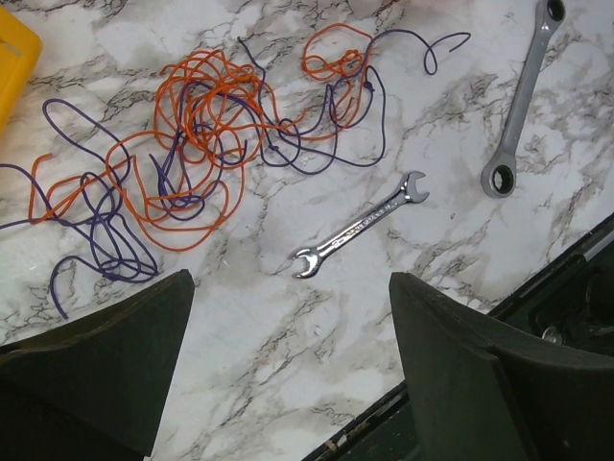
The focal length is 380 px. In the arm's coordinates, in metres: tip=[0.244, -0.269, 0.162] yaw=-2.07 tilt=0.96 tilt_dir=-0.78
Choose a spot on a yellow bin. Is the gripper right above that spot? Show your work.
Yellow bin: at (20, 43)
Where the gripper would land: (231, 266)
Error right in the image ~ -0.123 m
Error up in the image ~ 0.128 m
Image right, in the arm's axes = (cos(yaw), sin(yaw)) = (cos(-2.07), sin(-2.07)) = (-0.479, -0.878)
Image up, in the arm's axes = (-sin(yaw), cos(yaw)) = (0.878, -0.479)
Move = error right * image right + error up * image up = -0.123 * (-0.479, -0.878) + 0.128 * (0.878, -0.479) = (0.171, 0.047) m
Target = tip + move = (0.244, -0.269) + (0.171, 0.047) = (0.415, -0.222) m
Length of the move = sqrt(0.171**2 + 0.047**2) = 0.177 m
Lined up (within 0.02 m)? 0.177 >= 0.02, so no
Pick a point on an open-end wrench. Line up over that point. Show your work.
Open-end wrench: at (314, 254)
Where the gripper would land: (231, 266)
Error right in the image ~ 0.066 m
Error up in the image ~ 0.008 m
Image right, in the arm's axes = (cos(yaw), sin(yaw)) = (cos(-2.07), sin(-2.07)) = (-0.479, -0.878)
Image up, in the arm's axes = (-sin(yaw), cos(yaw)) = (0.878, -0.479)
Move = error right * image right + error up * image up = 0.066 * (-0.479, -0.878) + 0.008 * (0.878, -0.479) = (-0.025, -0.062) m
Target = tip + move = (0.244, -0.269) + (-0.025, -0.062) = (0.219, -0.331) m
Length of the move = sqrt((-0.025)**2 + (-0.062)**2) = 0.067 m
Already lined up (within 0.02 m)? 0.067 >= 0.02, so no
